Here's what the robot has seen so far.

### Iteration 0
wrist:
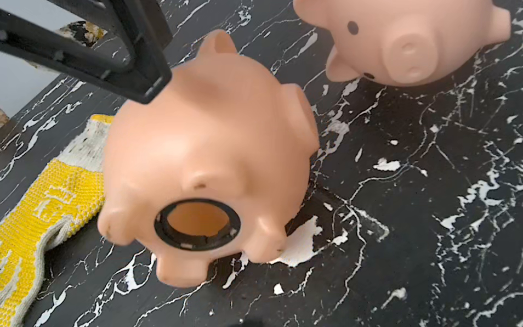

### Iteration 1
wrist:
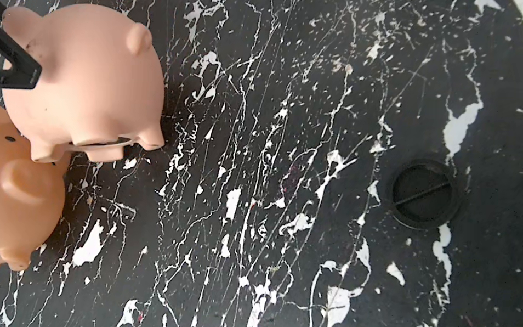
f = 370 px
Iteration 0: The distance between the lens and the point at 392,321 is 0.18 meters.
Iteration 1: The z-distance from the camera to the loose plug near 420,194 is 0.19 meters.
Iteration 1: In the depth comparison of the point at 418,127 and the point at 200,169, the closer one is the point at 418,127.
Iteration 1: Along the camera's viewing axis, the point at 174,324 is 0.25 meters out.
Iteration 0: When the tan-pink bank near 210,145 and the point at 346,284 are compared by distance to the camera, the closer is the tan-pink bank near 210,145.
